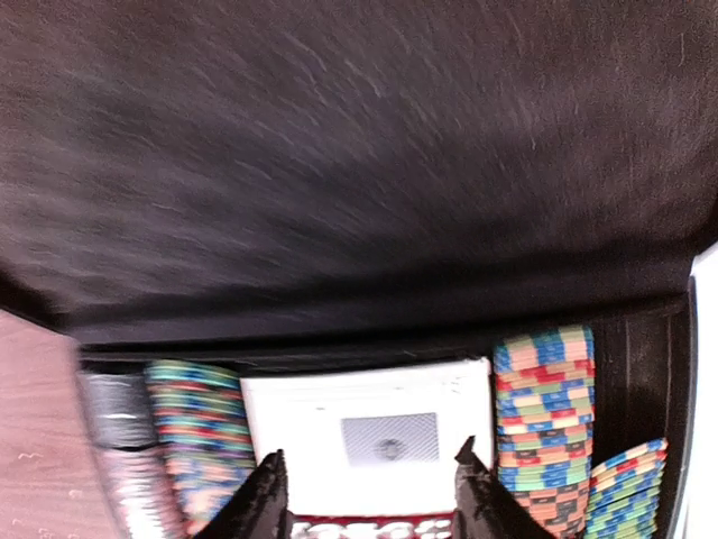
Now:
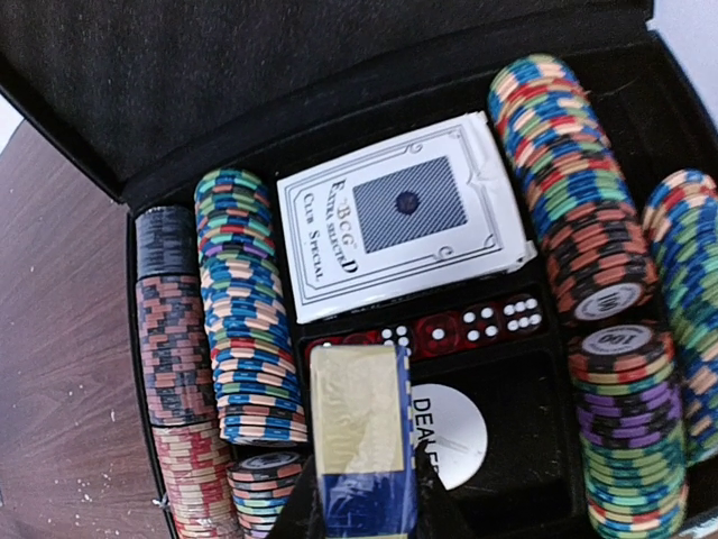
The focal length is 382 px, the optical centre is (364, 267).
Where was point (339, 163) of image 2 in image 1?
[324, 385]
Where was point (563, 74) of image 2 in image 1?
[585, 353]
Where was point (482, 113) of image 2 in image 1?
[487, 362]
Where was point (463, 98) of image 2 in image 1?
[473, 346]
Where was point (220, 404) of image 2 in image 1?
out of view
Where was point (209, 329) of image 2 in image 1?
[184, 509]
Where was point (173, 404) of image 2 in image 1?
out of view
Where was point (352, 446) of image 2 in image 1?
out of view
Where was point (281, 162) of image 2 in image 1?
[253, 363]
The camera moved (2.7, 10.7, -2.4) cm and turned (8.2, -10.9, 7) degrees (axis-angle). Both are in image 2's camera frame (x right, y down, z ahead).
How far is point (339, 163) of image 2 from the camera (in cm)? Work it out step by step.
Same point in image 1: (324, 385)
Lens distortion: small
Corrected for the turn = (324, 385) rotated by (-8.2, 10.9, -7) degrees = (416, 448)
Parallax in y = 448 - 163 = 285 px
Pixels from centre = 448 - 267 = 181 px
Depth = (focal length × move down - pixels from centre × move ahead) / parallax = (382 × 10.7 - 181 × (-2.4)) / 285 = (4087.4 - (-434.4)) / 285 = 4521.8 / 285 = 15.9 cm
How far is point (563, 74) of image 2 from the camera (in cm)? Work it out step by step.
Same point in image 1: (585, 353)
Lens distortion: too large to triangulate
Depth ≈ 11.9 cm
